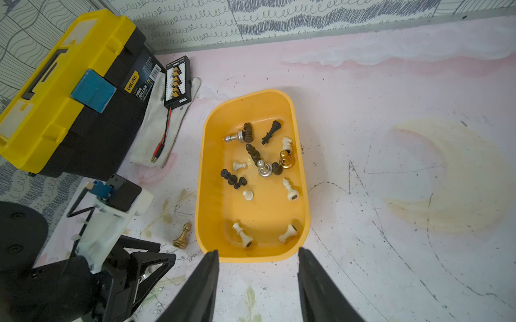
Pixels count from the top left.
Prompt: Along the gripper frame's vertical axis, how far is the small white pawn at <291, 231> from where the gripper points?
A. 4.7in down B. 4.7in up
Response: A. 4.7in down

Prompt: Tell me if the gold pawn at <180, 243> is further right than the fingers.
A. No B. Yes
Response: A. No

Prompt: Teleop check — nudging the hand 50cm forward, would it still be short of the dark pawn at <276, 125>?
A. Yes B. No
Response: B. No

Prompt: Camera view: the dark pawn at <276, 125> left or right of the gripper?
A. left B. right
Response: B. right

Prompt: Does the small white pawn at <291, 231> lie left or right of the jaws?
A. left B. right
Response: B. right

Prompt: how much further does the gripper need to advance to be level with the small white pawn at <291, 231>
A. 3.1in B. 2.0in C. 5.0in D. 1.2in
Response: C. 5.0in

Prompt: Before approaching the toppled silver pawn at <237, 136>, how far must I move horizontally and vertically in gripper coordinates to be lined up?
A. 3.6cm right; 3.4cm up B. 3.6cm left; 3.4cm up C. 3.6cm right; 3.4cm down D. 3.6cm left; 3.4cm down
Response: D. 3.6cm left; 3.4cm down

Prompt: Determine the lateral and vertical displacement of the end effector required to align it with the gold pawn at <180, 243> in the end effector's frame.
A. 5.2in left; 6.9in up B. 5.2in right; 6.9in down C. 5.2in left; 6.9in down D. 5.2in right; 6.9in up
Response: C. 5.2in left; 6.9in down

